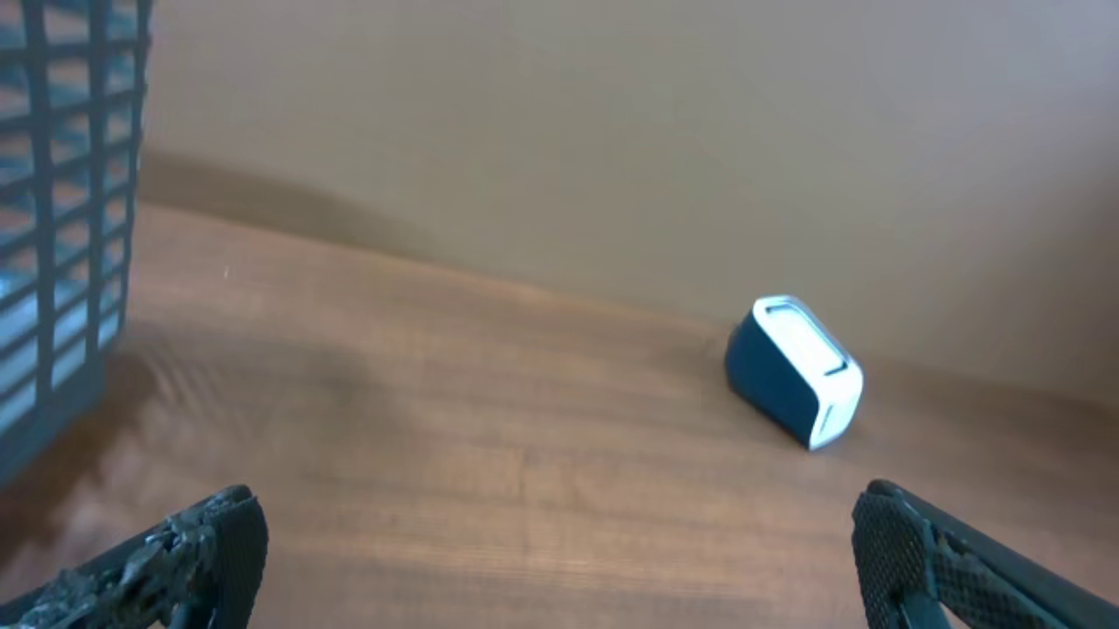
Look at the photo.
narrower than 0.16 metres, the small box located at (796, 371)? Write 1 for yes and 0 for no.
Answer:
1
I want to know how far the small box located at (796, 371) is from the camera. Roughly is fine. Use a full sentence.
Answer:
The camera's distance to the small box located at (796, 371) comes out to 0.49 metres.
